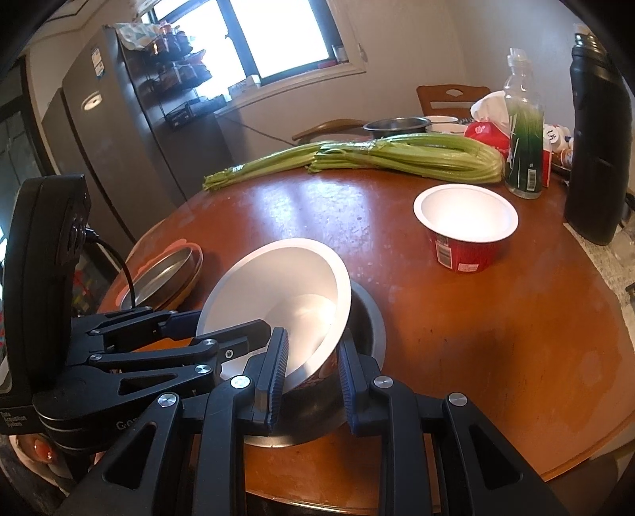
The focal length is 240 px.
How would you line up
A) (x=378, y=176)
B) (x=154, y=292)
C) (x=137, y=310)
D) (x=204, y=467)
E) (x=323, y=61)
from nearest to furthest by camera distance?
(x=204, y=467), (x=137, y=310), (x=154, y=292), (x=378, y=176), (x=323, y=61)

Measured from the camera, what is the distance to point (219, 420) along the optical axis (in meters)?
0.058

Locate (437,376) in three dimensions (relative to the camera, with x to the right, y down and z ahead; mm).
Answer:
(91, 77, 150)

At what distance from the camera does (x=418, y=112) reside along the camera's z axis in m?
1.080

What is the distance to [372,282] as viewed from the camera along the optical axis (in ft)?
0.778

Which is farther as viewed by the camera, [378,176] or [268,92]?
[268,92]

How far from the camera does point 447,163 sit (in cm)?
31.7

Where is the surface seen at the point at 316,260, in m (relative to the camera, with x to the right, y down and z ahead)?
(0.002, -0.007, 0.153)

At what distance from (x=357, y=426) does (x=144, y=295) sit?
1.220ft

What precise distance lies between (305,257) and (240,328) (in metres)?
0.062

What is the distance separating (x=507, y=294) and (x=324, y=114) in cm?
137.0

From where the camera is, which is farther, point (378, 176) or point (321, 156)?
point (321, 156)

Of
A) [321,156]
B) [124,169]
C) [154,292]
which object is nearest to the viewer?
[154,292]

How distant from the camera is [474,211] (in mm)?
217

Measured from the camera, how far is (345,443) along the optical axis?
135mm

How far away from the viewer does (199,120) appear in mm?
1050

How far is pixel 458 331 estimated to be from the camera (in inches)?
6.69

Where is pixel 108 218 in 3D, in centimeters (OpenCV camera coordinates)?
(-119.6, -30.6, 103.2)

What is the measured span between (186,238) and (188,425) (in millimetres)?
482

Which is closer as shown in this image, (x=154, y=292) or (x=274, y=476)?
(x=274, y=476)

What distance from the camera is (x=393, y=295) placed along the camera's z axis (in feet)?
0.715

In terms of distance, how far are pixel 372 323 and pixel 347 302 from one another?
44 mm

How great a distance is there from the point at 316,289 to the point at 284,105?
1.400 m
